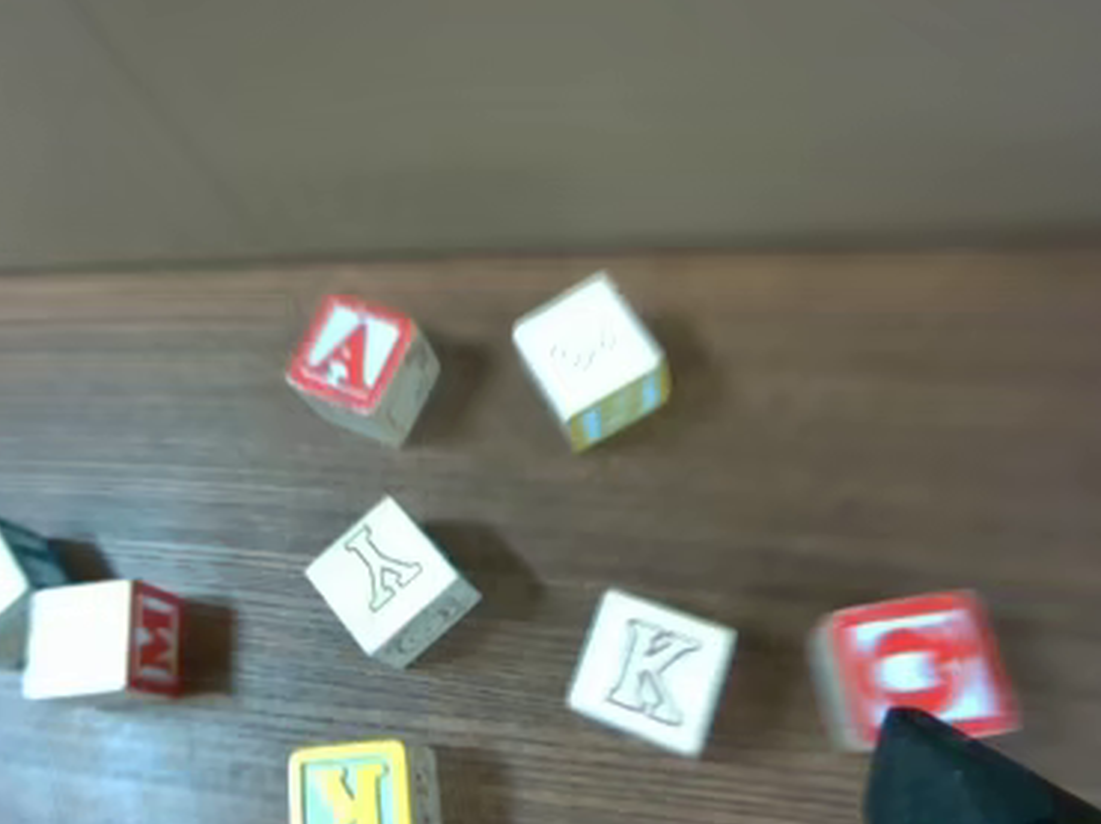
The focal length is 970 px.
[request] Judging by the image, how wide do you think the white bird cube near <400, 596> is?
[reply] Approx. 3.7 centimeters
